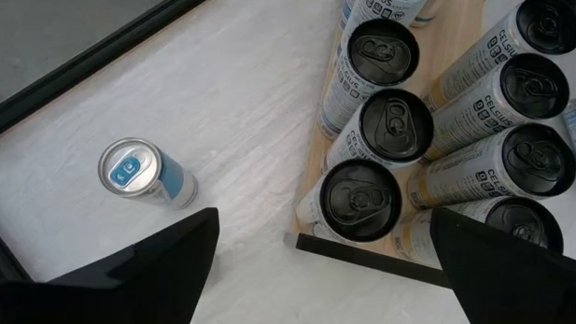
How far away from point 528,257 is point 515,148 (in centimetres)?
18.7

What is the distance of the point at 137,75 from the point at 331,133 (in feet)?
0.92

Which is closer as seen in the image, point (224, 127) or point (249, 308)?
point (249, 308)

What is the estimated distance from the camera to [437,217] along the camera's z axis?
0.330ft

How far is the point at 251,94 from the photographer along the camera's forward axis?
42.4 centimetres

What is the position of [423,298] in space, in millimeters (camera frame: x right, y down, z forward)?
(173, 174, 377)

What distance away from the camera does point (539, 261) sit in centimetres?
6.4

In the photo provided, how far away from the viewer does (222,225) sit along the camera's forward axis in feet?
1.25

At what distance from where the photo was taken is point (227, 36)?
442 millimetres

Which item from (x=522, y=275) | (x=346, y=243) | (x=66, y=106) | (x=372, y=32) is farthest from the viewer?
(x=66, y=106)

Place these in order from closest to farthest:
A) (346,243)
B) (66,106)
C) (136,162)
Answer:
(346,243)
(136,162)
(66,106)

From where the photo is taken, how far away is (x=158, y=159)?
0.26 meters

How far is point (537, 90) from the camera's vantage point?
0.22m

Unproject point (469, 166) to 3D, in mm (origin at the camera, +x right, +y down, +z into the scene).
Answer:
(150, 4, 245)

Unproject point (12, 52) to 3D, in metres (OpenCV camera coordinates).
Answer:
(-0.368, -0.146, 0.411)

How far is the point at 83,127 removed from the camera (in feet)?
1.31

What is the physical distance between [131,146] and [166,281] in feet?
0.72

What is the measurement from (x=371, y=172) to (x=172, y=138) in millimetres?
293

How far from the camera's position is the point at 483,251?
7.8 centimetres

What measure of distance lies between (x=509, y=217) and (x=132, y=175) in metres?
0.29

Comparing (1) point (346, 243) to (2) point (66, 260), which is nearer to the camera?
(1) point (346, 243)

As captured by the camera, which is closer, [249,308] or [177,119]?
[249,308]

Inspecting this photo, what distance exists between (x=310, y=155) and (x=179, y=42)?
0.828 feet
